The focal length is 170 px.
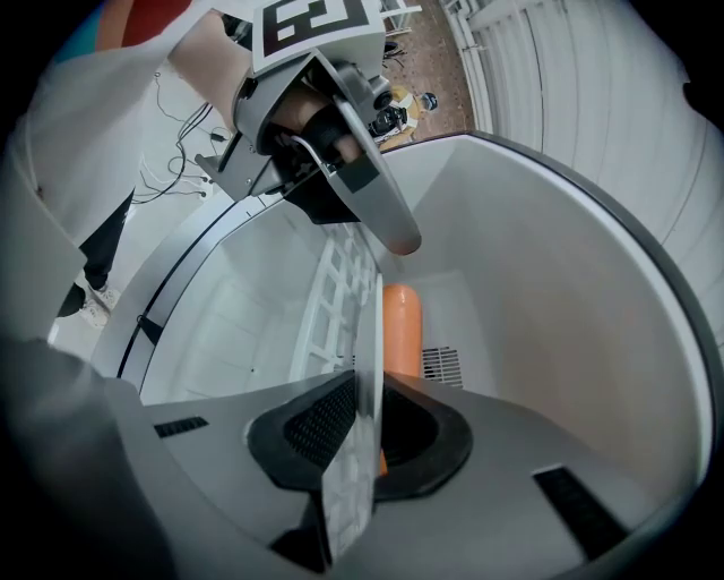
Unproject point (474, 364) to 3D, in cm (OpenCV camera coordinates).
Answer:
(14.9, 10.1, 19.4)

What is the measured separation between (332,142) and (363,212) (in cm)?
4.3

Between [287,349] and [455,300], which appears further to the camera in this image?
[287,349]

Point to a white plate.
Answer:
(364,375)

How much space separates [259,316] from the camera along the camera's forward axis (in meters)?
0.321

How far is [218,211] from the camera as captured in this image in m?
0.309

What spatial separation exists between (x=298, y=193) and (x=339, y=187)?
67 mm

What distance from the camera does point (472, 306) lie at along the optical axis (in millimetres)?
229

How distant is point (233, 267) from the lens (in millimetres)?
277

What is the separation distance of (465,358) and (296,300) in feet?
1.041

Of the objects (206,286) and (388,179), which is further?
(206,286)

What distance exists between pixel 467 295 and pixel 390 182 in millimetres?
226

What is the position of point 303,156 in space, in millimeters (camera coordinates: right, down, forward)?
(-42, -93, 100)

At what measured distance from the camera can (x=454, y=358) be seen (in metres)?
0.209

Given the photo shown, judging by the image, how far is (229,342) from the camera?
0.246 meters

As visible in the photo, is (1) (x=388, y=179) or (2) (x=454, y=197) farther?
(2) (x=454, y=197)

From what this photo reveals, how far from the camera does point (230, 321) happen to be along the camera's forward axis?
25.8cm

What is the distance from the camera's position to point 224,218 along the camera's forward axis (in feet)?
1.054
